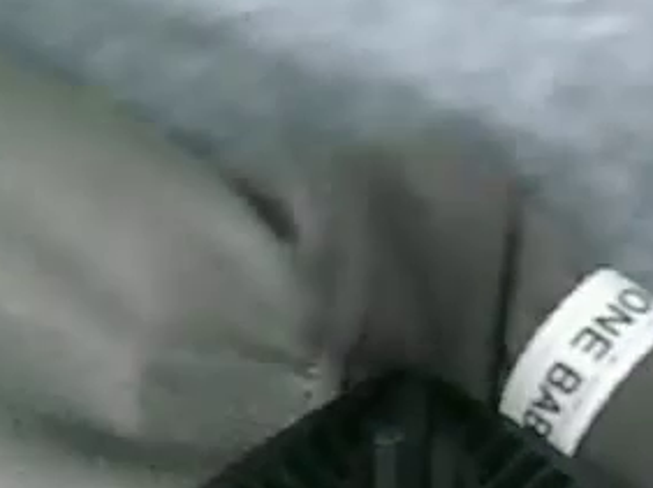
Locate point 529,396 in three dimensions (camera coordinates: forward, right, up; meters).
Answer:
(0.119, 0.023, -0.018)

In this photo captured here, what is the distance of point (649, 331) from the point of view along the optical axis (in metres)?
0.115

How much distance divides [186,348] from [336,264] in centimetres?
2.0

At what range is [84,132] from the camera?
0.119 m

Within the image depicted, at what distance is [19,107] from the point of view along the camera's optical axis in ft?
0.392

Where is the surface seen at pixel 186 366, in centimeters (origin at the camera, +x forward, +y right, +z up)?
(12.7, -1.6, -1.4)

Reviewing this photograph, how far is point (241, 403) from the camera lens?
12.9 cm

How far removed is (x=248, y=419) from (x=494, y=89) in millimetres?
49

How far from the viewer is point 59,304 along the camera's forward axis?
126mm

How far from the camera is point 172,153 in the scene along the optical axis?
0.390ft

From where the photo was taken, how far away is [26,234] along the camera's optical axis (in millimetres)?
123

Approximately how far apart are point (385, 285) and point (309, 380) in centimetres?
1.6

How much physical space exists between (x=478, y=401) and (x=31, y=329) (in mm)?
52

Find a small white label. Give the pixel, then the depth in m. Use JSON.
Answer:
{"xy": [582, 355], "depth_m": 0.116}

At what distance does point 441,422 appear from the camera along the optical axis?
0.120 metres
